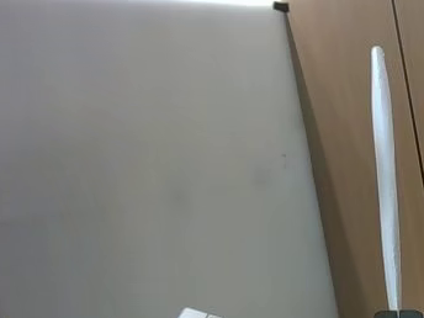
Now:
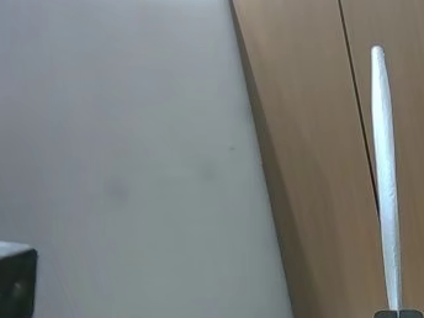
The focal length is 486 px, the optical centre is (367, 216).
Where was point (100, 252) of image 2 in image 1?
[161, 252]
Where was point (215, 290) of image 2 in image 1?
[265, 291]
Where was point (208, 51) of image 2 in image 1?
[264, 62]
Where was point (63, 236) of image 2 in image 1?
[128, 236]
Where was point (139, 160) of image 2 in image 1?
[198, 166]
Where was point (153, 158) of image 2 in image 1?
[211, 164]
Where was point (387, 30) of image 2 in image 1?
out of view
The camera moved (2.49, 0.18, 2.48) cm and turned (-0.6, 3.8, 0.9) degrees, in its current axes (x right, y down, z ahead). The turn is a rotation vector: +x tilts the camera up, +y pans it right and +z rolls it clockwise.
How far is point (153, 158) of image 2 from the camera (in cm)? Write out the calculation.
Same point in image 1: (211, 164)
Lens distortion: small
Corrected for the turn = (211, 164) rotated by (0.6, -3.8, -0.9) degrees = (174, 160)
Disparity in x = 174 − 153 = 21 px
Pixels from centre = 174 − 367 = -193 px
Depth = (focal length × move right − pixels from centre × move ahead) ÷ disparity = (486 × 2.49 − (-193) × 2.48) ÷ 21 = (1210.14 − (-478.64)) ÷ 21 = 1688.78 ÷ 21 = 80.4 cm
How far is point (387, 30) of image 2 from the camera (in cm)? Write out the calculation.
Same point in image 1: out of view, so can't triangulate
Estimated depth ≈ 52.8 cm
